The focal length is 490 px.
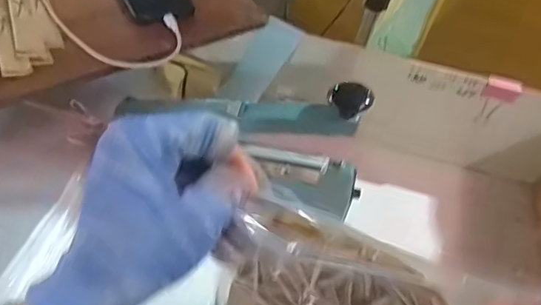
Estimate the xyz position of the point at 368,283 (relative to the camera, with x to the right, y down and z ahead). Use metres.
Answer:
(0.058, 0.079, 0.290)

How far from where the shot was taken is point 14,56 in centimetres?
51.0

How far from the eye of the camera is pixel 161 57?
562 millimetres

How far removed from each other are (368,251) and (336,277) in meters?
0.028

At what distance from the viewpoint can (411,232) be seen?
2.051 feet

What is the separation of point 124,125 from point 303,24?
5.069 ft

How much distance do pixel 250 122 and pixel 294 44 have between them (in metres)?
0.171

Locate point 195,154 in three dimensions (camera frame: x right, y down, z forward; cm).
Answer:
(-3.5, 0.2, 22.6)

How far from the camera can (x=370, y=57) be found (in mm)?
668

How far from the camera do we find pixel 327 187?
58.9cm

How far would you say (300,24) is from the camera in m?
1.711

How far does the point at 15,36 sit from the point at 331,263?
0.441 metres

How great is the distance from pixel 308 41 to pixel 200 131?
18.26 inches

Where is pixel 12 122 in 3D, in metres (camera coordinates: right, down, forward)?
(-0.317, -0.036, 0.579)

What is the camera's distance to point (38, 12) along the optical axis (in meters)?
0.570

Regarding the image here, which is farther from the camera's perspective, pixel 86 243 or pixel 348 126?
pixel 348 126

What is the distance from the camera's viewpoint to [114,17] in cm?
58.9

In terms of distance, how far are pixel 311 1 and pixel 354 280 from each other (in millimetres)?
1458

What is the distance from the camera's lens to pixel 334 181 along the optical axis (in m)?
0.589
